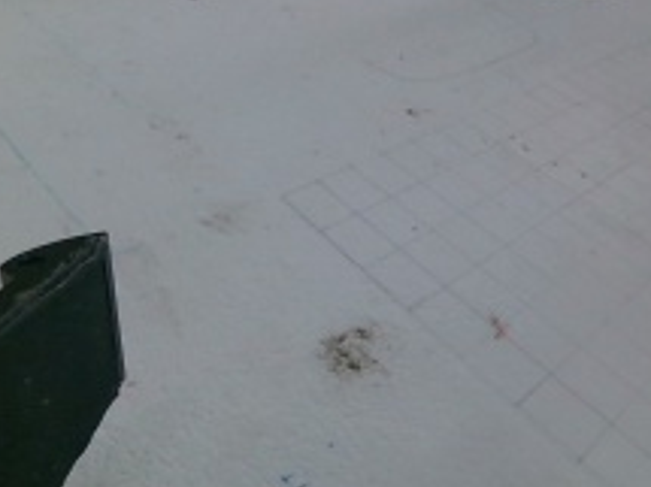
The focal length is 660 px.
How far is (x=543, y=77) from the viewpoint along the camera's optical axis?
38.1cm

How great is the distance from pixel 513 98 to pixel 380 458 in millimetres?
238

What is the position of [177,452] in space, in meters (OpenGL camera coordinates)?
(-0.039, -0.055, -0.174)

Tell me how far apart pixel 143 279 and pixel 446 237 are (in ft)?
0.378

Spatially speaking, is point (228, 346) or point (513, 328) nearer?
point (228, 346)

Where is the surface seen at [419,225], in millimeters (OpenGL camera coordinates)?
(37, 7, -260)

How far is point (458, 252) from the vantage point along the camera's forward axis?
25.2 cm

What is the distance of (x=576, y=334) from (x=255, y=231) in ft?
0.396

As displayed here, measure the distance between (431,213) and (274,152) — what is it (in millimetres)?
72

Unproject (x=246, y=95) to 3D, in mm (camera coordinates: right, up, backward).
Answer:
(-37, 71, -312)

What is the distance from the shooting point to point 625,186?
1.004 feet

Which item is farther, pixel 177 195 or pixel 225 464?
pixel 177 195

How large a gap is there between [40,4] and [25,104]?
0.099 m

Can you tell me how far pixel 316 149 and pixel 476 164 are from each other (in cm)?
7.5

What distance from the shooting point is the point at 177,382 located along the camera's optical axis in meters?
0.190

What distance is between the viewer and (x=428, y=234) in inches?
10.09

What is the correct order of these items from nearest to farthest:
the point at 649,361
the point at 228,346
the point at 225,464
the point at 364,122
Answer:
the point at 225,464
the point at 228,346
the point at 649,361
the point at 364,122

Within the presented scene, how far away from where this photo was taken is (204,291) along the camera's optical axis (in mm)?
217

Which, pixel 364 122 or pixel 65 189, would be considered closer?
pixel 65 189

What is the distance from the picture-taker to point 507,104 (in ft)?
1.142

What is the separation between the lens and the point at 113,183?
0.819 feet

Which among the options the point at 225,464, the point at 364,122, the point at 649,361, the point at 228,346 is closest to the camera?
the point at 225,464

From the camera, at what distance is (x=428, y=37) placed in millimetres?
395
